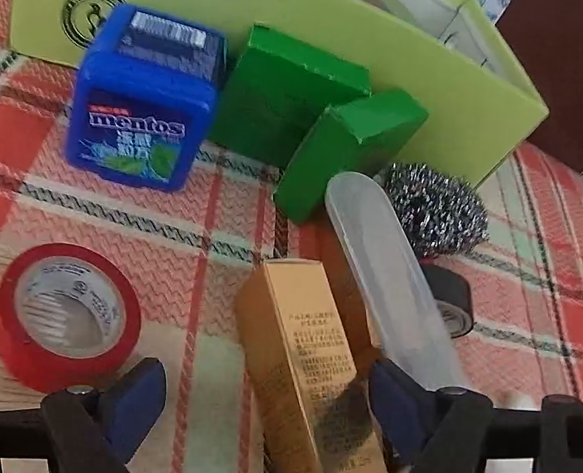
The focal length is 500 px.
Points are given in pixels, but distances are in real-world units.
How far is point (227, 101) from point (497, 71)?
0.584 feet

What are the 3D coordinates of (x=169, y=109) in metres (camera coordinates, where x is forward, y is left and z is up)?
(0.170, 0.044, 0.046)

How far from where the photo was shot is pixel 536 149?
1.401 feet

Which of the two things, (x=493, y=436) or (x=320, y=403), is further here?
(x=320, y=403)

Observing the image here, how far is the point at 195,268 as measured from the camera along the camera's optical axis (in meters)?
0.191

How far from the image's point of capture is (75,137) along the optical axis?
0.178 metres

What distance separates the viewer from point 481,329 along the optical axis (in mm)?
252

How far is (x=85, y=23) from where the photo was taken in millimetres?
202

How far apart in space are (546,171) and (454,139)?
20.9cm

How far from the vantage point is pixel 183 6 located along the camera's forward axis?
0.198 meters

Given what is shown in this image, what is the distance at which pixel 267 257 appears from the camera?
0.694ft

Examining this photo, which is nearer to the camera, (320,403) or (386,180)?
(320,403)

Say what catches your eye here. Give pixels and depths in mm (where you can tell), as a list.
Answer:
- clear plastic tube [391, 277]
- gold carton [311, 383]: 146 mm
- steel scourer [434, 207]: 230 mm
- red tape roll [69, 317]: 156 mm

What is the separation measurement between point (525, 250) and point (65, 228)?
0.289 m

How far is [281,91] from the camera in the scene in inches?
8.33

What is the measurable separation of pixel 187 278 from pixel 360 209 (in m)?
0.073

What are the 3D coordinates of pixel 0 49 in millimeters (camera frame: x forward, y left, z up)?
(209, 149, 98)

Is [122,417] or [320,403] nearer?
[122,417]
